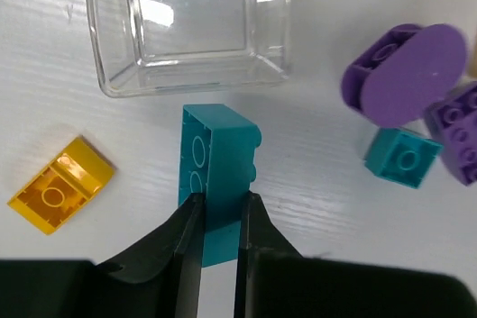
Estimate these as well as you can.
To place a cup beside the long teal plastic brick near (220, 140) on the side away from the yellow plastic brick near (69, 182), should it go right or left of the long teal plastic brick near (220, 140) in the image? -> right
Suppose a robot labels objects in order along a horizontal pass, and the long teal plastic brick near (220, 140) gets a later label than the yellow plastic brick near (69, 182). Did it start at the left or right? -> left
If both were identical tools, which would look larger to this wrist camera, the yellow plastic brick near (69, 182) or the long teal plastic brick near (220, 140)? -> the long teal plastic brick
